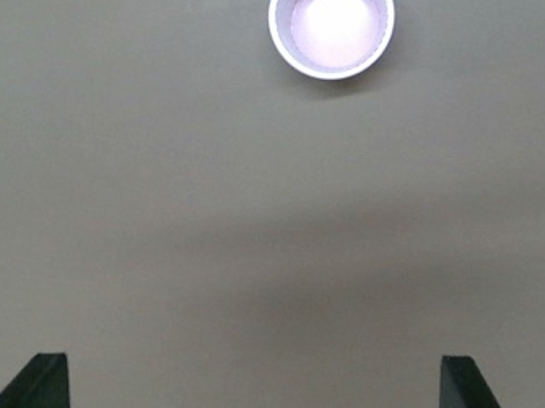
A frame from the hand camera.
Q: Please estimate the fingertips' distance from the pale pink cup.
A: 39.9 cm
